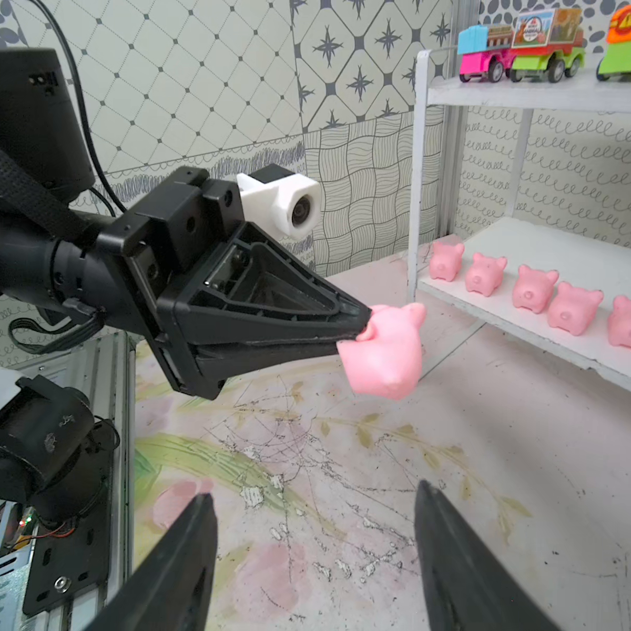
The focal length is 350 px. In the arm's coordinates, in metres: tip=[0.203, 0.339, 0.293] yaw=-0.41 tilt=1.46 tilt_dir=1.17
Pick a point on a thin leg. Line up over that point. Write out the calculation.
Thin leg: pixel (413, 274)
Spot straight below the gripper: below the image
Gap right in the image ~ 0.101 m
Gap up in the image ~ 0.290 m
Image right, in the arm's axes = (cos(yaw), sin(yaw)) = (cos(-0.41), sin(-0.41)) = (0.917, -0.399)
Image up, in the arm's axes = (-sin(yaw), cos(yaw)) = (0.399, 0.917)
Move = gap right * image right + gap up * image up = 0.101 * (0.917, -0.399) + 0.290 * (0.399, 0.917) = (0.208, 0.226) m
New position = tip + move = (0.203, 0.339) + (0.208, 0.226) = (0.411, 0.565) m
Distance to move = sqrt(0.208**2 + 0.226**2) = 0.307 m
Lined up before moving (within 0.02 m)? 0.307 >= 0.02, so no
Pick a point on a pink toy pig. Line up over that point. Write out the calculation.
Pink toy pig: pixel (382, 360)
Spot straight below the gripper: below the image
Gap right in the image ~ 0.027 m
Gap up in the image ~ 0.055 m
Image right, in the arm's axes = (cos(yaw), sin(yaw)) = (cos(-0.41), sin(-0.41)) = (0.917, -0.399)
Image up, in the arm's axes = (-sin(yaw), cos(yaw)) = (0.399, 0.917)
Move = gap right * image right + gap up * image up = 0.027 * (0.917, -0.399) + 0.055 * (0.399, 0.917) = (0.047, 0.040) m
New position = tip + move = (0.203, 0.339) + (0.047, 0.040) = (0.250, 0.379) m
Distance to move = sqrt(0.047**2 + 0.040**2) = 0.062 m
Lined up before moving (within 0.02 m)? 0.062 >= 0.02, so no
